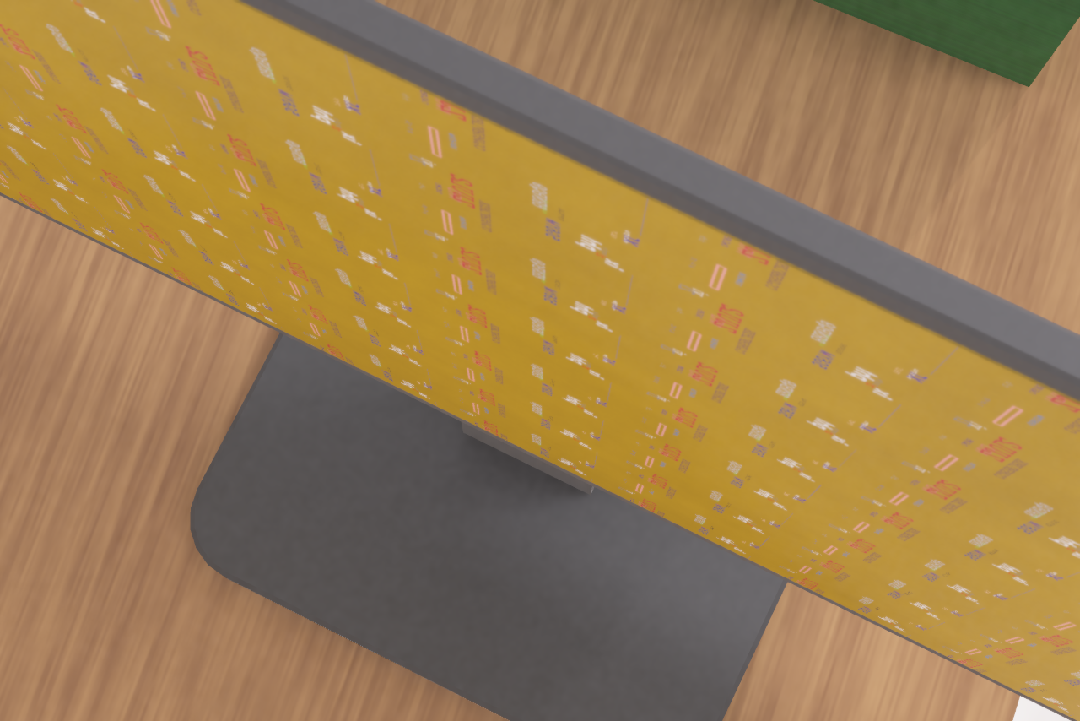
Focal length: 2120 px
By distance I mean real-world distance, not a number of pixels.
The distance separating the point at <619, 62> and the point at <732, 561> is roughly 0.209 m.
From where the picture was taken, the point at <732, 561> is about 0.813 m away.
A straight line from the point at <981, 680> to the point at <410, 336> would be 0.321 m long.
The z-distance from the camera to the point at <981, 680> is 0.815 m.
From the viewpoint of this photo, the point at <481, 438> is 0.814 m away.
